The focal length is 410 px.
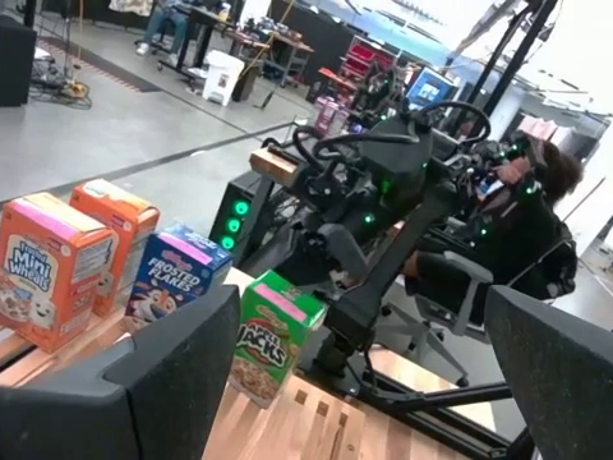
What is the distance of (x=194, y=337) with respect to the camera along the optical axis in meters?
0.078

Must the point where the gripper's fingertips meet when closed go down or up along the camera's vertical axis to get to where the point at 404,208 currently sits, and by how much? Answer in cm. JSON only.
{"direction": "up", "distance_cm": 4.3}

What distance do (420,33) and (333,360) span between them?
484.8 centimetres

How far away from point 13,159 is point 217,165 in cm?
144.6

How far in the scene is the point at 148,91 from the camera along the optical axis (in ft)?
14.558

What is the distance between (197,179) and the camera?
3157 mm

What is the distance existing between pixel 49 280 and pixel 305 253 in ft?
0.748

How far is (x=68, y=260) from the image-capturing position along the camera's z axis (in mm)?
343

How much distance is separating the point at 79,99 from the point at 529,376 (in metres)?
4.197

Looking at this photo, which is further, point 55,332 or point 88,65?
point 88,65

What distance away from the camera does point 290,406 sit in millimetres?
439

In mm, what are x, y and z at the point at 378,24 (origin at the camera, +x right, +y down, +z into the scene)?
(855, -2413, 4824)

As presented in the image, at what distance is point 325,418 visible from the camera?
1.458ft

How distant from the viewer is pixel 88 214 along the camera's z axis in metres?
0.406

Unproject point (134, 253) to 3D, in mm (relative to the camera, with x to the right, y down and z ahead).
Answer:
(-174, 24, 431)

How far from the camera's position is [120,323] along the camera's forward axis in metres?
0.445

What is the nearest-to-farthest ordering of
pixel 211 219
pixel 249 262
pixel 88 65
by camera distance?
pixel 249 262
pixel 211 219
pixel 88 65

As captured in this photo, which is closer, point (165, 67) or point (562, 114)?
point (562, 114)

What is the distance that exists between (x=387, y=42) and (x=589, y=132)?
2488 mm

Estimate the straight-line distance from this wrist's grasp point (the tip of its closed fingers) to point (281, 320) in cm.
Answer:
29.0

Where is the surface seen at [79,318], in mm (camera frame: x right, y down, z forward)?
(-211, 83, 396)

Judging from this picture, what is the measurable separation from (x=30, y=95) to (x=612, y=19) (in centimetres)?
544.9

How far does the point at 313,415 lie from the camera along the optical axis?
1.446ft

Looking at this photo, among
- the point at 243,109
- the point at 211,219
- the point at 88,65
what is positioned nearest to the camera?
the point at 211,219

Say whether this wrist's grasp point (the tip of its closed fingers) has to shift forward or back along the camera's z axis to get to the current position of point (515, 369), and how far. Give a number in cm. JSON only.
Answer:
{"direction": "back", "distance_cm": 1.9}

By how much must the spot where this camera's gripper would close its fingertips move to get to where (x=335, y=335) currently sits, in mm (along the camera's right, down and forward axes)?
(34, 163, 606)
